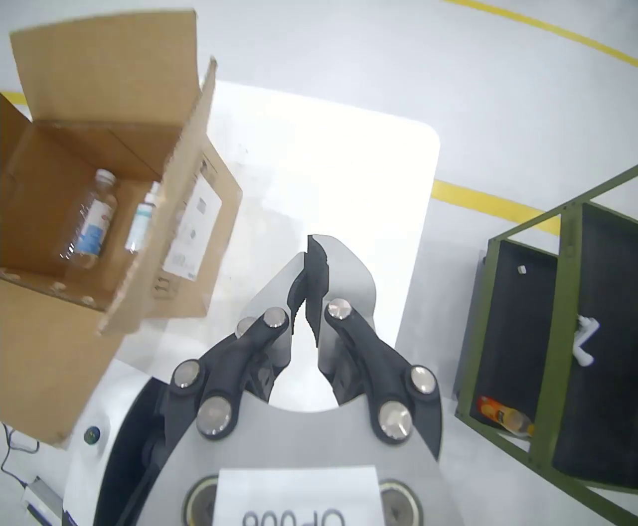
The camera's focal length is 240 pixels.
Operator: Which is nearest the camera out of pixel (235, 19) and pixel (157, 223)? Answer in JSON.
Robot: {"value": "pixel (157, 223)"}
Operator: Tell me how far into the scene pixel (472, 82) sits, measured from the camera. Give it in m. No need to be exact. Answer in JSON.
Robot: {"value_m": 1.2}
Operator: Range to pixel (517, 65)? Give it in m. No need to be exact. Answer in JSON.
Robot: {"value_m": 1.2}
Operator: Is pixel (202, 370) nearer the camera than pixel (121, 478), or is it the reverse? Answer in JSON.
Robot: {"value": "pixel (202, 370)"}
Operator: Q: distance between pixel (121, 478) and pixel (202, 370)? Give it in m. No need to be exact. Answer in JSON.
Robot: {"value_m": 0.9}
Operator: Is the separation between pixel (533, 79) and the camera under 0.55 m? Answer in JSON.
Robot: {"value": false}
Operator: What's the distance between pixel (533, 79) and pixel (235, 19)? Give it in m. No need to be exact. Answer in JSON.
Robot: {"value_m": 1.8}
